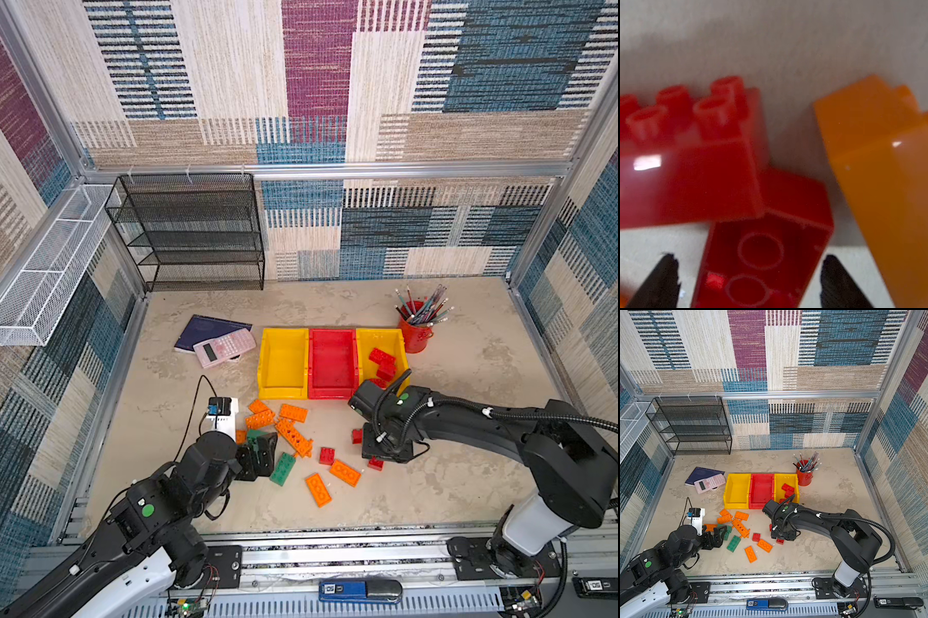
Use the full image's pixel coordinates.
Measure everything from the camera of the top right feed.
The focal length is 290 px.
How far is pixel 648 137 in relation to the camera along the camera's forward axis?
0.208ft

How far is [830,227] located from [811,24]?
0.051 m

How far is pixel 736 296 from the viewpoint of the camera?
97mm

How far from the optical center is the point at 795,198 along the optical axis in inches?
3.34

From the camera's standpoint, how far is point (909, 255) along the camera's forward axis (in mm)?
72

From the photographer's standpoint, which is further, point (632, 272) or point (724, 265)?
point (632, 272)

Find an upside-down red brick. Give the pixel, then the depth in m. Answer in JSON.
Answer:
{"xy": [744, 307], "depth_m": 0.100}

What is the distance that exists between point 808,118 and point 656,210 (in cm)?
4.9

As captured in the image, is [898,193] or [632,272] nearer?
[898,193]

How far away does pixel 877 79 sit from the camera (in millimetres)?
79

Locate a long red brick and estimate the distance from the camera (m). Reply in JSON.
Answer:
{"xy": [634, 189], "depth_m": 0.066}

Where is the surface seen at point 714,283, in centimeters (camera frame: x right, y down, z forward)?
(-2.0, 3.8, 9.7)

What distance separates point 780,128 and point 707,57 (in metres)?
0.031

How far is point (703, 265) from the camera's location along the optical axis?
9.0 cm

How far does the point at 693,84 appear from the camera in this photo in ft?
0.276

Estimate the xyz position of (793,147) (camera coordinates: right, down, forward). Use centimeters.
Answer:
(0.6, -0.3, 9.4)

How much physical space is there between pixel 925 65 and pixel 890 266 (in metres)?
0.050

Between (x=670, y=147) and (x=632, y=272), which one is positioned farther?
(x=632, y=272)

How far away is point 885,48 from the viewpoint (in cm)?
7.9
